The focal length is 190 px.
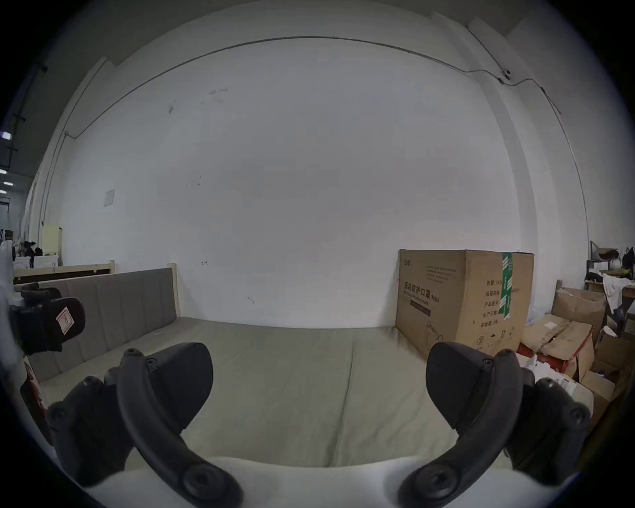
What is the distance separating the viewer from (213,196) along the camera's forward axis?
1.135 meters

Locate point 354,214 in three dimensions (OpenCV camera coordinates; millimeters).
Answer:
(229, -244, 1139)

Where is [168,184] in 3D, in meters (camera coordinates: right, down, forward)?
(-1.163, -0.542, 1.132)

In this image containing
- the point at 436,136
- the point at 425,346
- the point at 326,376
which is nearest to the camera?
the point at 326,376

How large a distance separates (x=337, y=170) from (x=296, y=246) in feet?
1.775

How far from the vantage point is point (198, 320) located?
108.8cm

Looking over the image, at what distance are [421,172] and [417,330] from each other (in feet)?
3.331

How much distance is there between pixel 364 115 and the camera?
1.119 m

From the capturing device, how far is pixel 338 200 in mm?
1138

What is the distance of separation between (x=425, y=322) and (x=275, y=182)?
1.152 meters

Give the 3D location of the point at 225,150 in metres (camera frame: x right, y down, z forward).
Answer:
(-0.654, -0.730, 1.130)

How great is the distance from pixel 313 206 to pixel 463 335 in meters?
1.014

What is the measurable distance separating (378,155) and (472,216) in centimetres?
83.9

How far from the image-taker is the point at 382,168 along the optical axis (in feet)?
3.708

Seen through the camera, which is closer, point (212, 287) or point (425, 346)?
point (425, 346)

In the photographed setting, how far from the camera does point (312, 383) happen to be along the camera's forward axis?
0.585 metres

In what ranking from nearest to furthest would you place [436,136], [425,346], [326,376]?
1. [326,376]
2. [425,346]
3. [436,136]

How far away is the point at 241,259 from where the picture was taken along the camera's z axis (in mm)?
1142

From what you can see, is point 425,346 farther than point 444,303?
Yes

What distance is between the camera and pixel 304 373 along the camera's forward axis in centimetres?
64.7

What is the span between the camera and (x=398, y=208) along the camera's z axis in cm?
113.5

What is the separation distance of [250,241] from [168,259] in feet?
2.285
